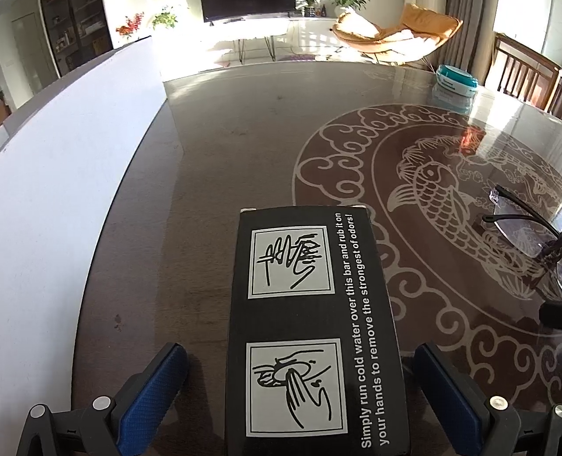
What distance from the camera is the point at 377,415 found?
64mm

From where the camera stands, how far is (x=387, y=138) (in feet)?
0.694

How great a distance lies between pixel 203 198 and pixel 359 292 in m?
0.120

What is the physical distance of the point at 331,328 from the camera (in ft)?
0.282

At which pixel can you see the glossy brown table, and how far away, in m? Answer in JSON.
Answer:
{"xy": [239, 139], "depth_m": 0.216}

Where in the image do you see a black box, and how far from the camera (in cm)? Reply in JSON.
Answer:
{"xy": [311, 327], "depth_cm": 8.7}

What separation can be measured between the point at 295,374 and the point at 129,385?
58mm

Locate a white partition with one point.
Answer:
(42,183)

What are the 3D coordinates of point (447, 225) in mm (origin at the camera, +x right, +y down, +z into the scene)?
(103, -5, 147)

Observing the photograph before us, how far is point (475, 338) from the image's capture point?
100mm

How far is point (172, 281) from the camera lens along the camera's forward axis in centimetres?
13.2

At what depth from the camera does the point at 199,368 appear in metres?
0.102

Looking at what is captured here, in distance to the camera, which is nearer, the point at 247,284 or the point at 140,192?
the point at 247,284

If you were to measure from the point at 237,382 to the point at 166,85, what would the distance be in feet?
1.459

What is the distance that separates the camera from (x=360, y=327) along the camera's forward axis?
85mm

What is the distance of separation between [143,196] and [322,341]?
163 millimetres

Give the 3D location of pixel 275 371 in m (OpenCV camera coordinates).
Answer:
(-0.002, 0.046, 0.078)

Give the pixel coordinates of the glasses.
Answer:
(546, 243)

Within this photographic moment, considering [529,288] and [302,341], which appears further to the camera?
[529,288]

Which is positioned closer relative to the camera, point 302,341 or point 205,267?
point 302,341

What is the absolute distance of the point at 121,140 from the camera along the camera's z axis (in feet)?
0.667
